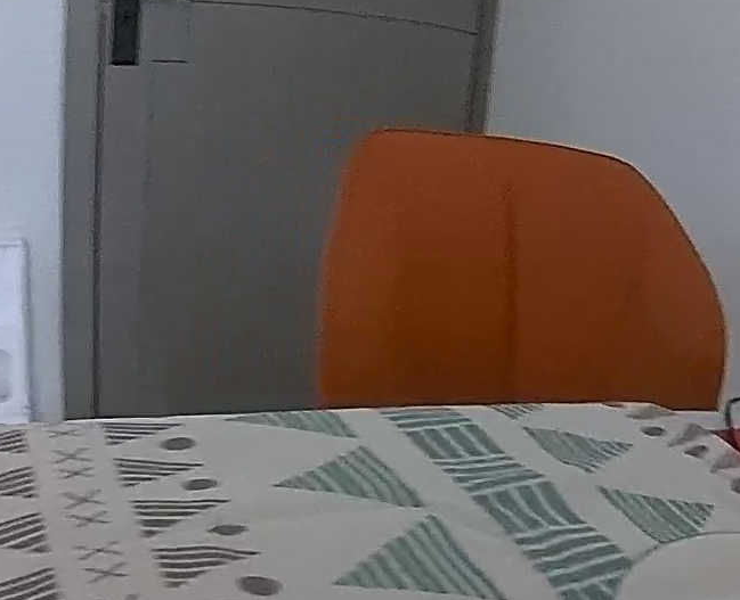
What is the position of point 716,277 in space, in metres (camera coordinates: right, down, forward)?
(0.537, -0.051, 1.239)

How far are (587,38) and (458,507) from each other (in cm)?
128.3

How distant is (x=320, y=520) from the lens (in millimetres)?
416

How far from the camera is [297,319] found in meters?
1.82

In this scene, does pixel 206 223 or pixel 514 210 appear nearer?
pixel 514 210

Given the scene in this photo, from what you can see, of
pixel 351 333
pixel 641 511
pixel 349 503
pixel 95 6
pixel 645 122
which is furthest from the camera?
pixel 95 6

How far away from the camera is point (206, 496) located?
16.67 inches

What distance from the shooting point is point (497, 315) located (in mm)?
867

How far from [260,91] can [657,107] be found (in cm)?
76.8

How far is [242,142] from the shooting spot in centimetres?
168.1

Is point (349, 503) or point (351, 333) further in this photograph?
point (351, 333)

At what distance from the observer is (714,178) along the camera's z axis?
48.79 inches

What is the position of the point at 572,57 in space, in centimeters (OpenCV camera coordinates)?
(39.8, -47.3, 156.5)

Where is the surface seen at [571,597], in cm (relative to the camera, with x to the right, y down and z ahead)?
(10.1, 13.8, 38.3)

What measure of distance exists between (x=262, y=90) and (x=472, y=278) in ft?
3.16

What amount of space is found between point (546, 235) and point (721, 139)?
515mm

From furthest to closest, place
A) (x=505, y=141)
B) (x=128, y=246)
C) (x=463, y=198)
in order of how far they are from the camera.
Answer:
(x=128, y=246)
(x=505, y=141)
(x=463, y=198)

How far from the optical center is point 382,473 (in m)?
0.47

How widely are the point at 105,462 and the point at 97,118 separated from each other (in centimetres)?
125.6

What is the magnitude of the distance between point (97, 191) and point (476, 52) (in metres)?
0.86

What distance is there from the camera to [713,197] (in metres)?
1.24

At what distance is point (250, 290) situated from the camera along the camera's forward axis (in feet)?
5.80

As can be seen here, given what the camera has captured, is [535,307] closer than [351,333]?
No
